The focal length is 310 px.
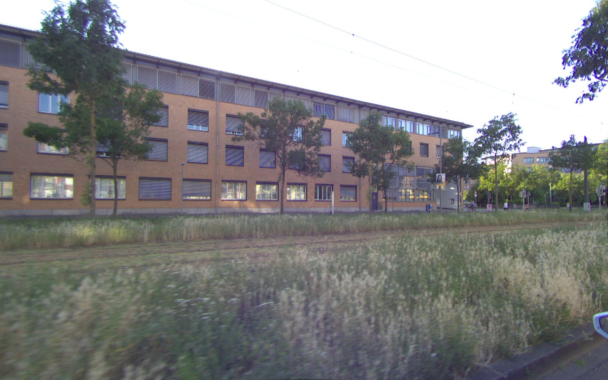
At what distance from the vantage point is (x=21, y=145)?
24.3m

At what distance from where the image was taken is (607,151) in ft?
118

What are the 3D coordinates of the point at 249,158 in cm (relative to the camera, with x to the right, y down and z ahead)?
(-610, -355, 3365)

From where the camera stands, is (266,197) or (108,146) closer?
(108,146)

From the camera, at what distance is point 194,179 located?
30959mm

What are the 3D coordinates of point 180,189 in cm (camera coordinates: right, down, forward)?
(-1126, -26, 2787)

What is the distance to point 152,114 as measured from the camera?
22.1 m

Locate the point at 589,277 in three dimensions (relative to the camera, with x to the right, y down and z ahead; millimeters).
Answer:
(4538, 1310, 4992)

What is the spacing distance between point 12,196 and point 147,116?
42.0 feet

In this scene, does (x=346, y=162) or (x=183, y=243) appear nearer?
(x=183, y=243)

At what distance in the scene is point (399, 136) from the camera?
33340 mm

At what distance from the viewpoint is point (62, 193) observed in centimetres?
2592

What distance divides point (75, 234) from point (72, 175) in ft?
68.9

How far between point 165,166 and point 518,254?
29.6 m

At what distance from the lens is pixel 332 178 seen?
128ft

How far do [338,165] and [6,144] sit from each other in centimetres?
3128

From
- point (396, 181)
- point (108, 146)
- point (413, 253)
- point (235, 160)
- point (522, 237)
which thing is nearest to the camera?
point (413, 253)

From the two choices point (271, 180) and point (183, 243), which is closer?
point (183, 243)

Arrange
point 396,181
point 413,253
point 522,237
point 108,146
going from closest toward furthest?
1. point 413,253
2. point 522,237
3. point 108,146
4. point 396,181

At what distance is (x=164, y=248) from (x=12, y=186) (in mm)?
24257

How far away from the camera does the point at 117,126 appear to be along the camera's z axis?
1855cm

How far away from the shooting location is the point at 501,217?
2068 centimetres

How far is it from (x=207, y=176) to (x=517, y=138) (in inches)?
1076
